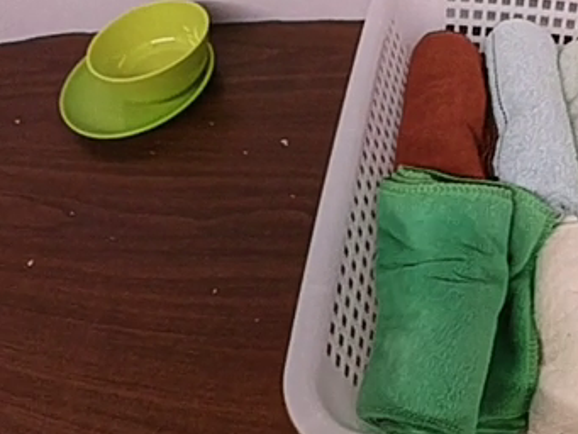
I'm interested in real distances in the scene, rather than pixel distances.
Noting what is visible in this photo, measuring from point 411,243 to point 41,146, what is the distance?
0.37 metres

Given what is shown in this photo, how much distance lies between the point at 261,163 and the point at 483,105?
0.575ft

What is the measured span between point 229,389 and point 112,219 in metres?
0.17

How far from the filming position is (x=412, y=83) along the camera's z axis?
0.36 meters

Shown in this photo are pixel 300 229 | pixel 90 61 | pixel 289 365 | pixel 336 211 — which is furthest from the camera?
pixel 90 61

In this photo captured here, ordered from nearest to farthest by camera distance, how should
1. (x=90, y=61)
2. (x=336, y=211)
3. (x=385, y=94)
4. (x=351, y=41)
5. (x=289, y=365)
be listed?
1. (x=289, y=365)
2. (x=336, y=211)
3. (x=385, y=94)
4. (x=90, y=61)
5. (x=351, y=41)

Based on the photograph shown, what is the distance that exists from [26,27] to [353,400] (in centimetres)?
57.6

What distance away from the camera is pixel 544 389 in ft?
0.86

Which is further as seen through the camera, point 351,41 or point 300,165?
point 351,41

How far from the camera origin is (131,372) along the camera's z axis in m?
0.36

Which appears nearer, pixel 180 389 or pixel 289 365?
pixel 289 365

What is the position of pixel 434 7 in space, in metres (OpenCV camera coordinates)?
(0.106, -0.153, 0.393)

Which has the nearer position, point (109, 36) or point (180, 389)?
point (180, 389)

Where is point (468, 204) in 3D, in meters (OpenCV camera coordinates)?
(0.092, -0.006, 0.284)

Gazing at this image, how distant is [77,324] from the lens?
1.270ft

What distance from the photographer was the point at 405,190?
29.1cm

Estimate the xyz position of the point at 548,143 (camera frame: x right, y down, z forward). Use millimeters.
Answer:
(150, -43, 308)

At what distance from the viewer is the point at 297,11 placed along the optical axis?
0.54 m

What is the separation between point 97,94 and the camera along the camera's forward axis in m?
0.51

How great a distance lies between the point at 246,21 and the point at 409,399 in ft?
1.42

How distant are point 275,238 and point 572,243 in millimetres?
200

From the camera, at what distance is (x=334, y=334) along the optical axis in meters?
0.25

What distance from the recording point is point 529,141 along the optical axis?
31.3 centimetres
